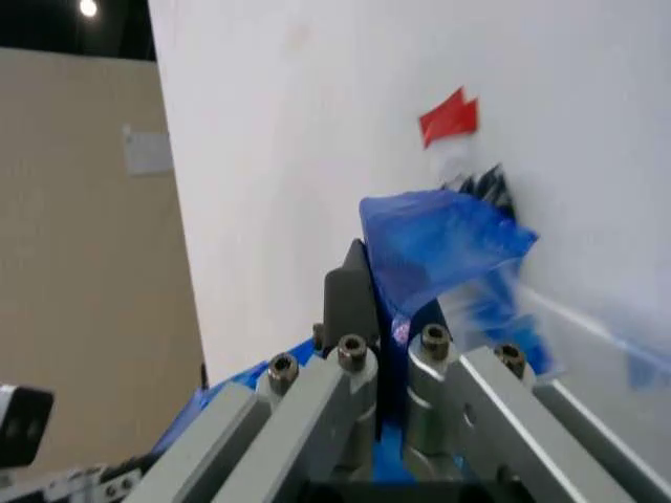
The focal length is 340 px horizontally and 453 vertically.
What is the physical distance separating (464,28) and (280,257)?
368mm

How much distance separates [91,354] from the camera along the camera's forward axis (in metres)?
1.770

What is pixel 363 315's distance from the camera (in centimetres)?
10.2

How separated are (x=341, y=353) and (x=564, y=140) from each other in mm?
254

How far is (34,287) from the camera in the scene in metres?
1.676

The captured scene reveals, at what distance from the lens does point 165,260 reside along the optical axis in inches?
79.91

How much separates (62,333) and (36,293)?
19.0 centimetres

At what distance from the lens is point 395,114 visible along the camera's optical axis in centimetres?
36.5

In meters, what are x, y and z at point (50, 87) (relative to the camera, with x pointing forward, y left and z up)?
(1.821, 1.530, 0.687)

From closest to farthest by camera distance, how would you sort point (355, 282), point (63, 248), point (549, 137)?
point (355, 282)
point (549, 137)
point (63, 248)

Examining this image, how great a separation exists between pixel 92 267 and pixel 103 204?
0.271 m

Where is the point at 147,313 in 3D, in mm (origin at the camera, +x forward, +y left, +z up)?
(1942, 1064, -250)

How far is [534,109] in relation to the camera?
26.6 cm

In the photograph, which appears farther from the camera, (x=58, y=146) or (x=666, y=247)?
(x=58, y=146)

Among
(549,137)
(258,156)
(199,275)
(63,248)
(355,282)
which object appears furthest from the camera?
(63,248)

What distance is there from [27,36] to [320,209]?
4768mm

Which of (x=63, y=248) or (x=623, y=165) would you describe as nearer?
(x=623, y=165)

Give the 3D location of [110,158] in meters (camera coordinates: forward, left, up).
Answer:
(1.934, 1.276, 0.419)

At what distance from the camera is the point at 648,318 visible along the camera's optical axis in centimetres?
22.7

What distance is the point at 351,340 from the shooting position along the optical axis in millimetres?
90

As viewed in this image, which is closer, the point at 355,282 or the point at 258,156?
the point at 355,282

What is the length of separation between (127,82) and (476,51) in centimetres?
230.9

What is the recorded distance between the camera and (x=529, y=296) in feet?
0.870
